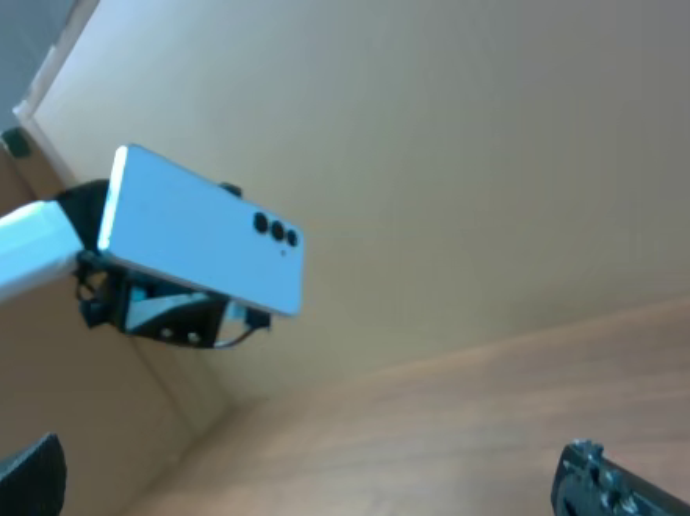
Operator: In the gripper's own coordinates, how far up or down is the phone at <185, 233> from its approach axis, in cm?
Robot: Down by 3.0 centimeters
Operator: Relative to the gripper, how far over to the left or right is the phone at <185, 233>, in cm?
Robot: Left by 7.7 centimeters
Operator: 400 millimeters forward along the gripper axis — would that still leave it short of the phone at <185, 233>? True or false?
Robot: False
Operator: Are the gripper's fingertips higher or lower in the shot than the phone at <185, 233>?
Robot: Lower
